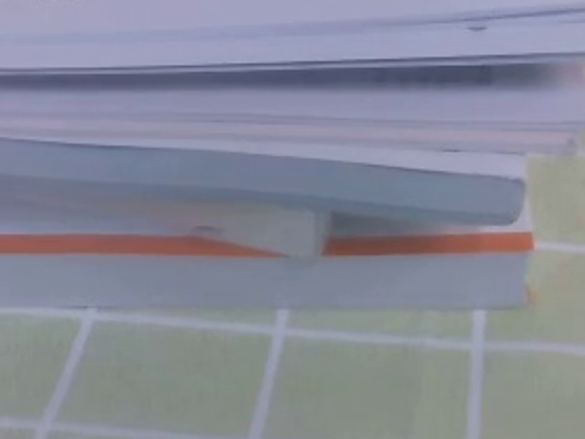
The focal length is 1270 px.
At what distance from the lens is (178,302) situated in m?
0.31

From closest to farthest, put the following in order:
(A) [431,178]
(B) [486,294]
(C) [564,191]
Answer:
1. (A) [431,178]
2. (B) [486,294]
3. (C) [564,191]

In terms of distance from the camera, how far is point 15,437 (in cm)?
28.2

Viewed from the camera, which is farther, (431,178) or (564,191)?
(564,191)

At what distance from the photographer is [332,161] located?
11.13 inches

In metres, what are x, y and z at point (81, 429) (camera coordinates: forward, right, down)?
(0.283, -0.048, 0.047)

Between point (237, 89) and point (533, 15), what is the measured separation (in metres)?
0.07

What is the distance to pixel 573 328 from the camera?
0.31m

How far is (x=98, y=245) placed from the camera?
0.31 meters

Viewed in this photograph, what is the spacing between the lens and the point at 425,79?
29.6cm

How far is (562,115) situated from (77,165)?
4.29 inches

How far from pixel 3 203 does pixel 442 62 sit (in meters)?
0.11

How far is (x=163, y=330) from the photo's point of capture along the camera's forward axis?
0.31m

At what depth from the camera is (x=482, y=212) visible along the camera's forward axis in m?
0.29

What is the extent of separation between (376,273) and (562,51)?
6.6 centimetres

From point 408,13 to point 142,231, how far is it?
0.08 m

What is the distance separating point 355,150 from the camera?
285 millimetres

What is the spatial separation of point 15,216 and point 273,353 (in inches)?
2.82

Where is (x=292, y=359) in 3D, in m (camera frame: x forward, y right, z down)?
(0.300, 0.000, 0.033)

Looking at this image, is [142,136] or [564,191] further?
[564,191]

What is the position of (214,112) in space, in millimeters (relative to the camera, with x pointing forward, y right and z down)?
(289, -18, -24)

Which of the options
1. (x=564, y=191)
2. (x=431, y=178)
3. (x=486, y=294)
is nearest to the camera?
(x=431, y=178)

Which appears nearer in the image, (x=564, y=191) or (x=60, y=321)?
(x=60, y=321)
